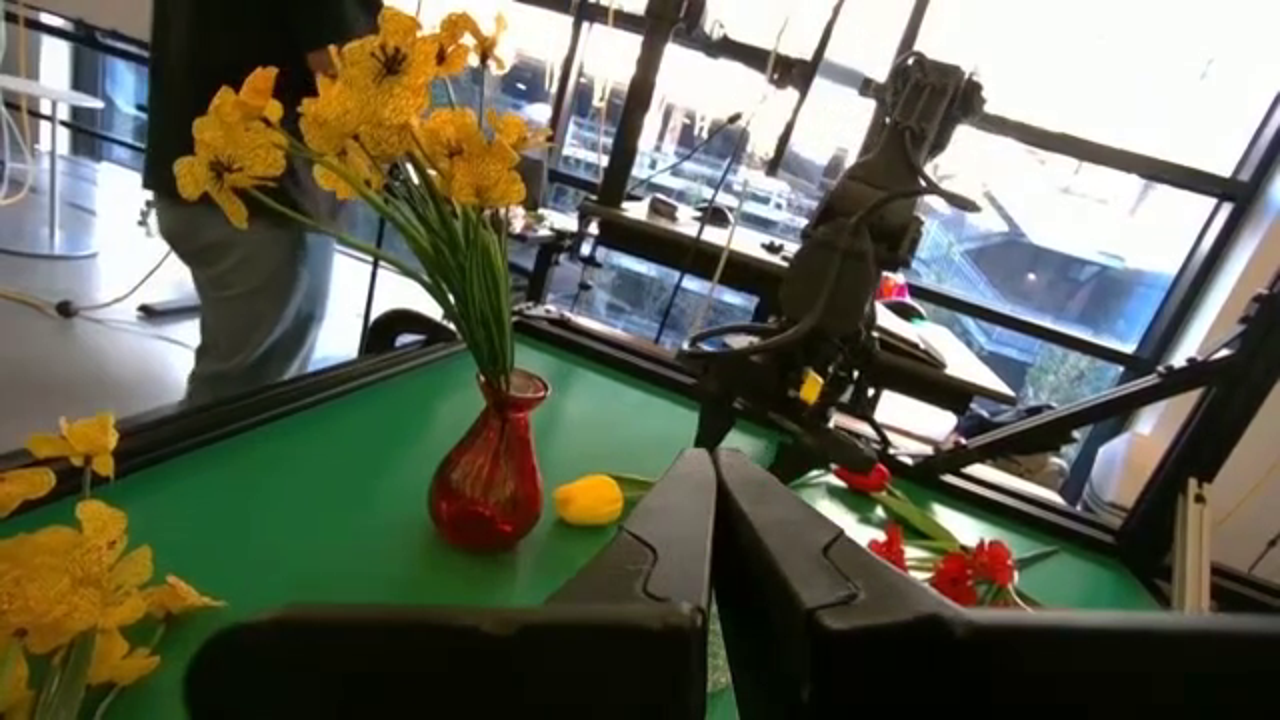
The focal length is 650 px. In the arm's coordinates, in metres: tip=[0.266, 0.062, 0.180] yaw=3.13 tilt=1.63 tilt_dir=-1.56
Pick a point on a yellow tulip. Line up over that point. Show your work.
Yellow tulip: pixel (589, 499)
Spot straight below the gripper: below the picture
Offset right in the picture ≈ -0.002 m
Offset up in the picture ≈ 0.287 m
Picture right, in the arm's axes = (cos(yaw), sin(yaw)) = (cos(3.13), sin(3.13)) = (-1.000, 0.012)
Picture up, in the arm's axes = (-sin(yaw), cos(yaw)) = (-0.012, -1.000)
Move = offset right · picture right + offset up · picture up = -0.002 · (-1.000, 0.012) + 0.287 · (-0.012, -1.000) = (-0.001, -0.287) m
Target = tip + move = (0.266, 0.062) + (-0.001, -0.287) = (0.265, -0.225) m
Distance to move = √((-0.001)² + (-0.287)²) = 0.287 m
Lined up to begin with (within 0.02 m)? 0.287 ≥ 0.02, so no
